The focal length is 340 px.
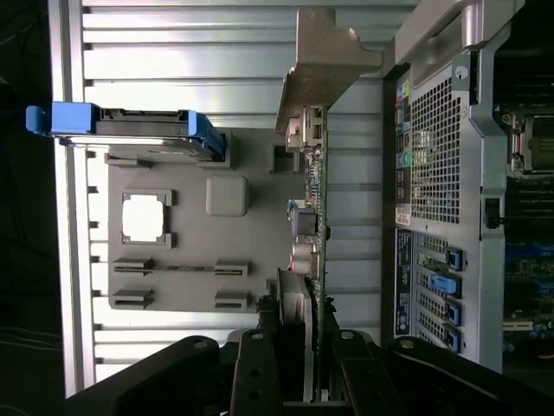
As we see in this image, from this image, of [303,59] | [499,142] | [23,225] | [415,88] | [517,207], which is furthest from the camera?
[23,225]

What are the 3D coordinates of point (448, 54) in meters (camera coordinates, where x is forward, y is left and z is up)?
(0.262, -0.134, 0.123)

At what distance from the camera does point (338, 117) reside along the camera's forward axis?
1.250 ft

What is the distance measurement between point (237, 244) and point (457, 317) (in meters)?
0.23

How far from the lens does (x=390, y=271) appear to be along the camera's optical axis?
37.6cm

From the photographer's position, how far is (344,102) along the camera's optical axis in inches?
14.95

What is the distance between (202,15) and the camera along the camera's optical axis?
0.38 m

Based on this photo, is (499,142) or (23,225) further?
(23,225)

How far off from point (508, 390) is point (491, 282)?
169 millimetres

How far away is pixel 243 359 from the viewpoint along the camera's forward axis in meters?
0.09

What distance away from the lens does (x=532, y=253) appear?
14.70 inches

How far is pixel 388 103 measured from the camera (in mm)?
365

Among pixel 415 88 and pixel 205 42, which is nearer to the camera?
pixel 415 88

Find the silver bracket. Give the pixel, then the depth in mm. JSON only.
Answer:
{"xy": [322, 61], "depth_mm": 95}

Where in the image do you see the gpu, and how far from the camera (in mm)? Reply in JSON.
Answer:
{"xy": [319, 225], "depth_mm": 133}

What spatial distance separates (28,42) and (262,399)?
1.57 metres

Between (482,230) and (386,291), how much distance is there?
0.17m

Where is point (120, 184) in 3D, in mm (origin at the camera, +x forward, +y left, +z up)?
(377, 173, 31)

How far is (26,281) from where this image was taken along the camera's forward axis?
4.070 ft
